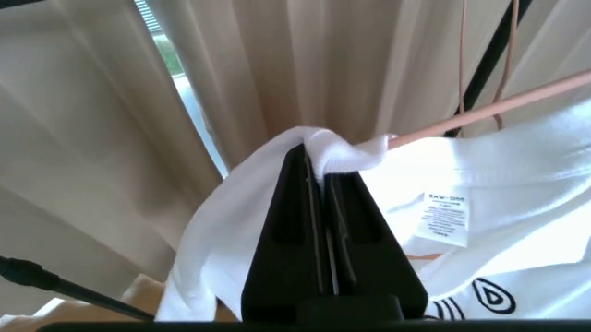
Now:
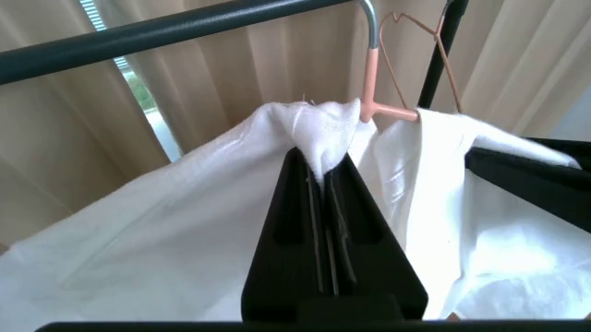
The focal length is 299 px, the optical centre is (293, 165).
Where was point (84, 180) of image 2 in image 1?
[110, 144]
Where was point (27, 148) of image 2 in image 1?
[54, 108]
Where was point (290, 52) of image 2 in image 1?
[330, 14]
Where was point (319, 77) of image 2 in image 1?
[358, 46]
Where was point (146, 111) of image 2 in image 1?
[173, 75]
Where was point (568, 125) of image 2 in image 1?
out of view
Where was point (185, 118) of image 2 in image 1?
[213, 84]
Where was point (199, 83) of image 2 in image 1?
[230, 46]
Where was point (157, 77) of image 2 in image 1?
[186, 38]
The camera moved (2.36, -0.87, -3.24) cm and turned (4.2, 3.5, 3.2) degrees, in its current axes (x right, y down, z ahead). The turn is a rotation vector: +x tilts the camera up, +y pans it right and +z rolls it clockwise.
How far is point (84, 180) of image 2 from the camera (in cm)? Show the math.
Match in image 1: (110, 144)
Lens distortion: small
Without the rotation = (110, 144) rotated by (-4.2, -3.5, -3.2) degrees = (84, 177)
Shift in y = 177 - 180 = -3 px, too small to triangulate
Depth ≈ 61.8 cm
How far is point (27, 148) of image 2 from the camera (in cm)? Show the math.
Match in image 1: (54, 108)
Lens distortion: small
Without the rotation = (54, 108) rotated by (-4.2, -3.5, -3.2) degrees = (23, 142)
Shift in y = 142 - 148 = -6 px, too small to triangulate
Depth ≈ 53.4 cm
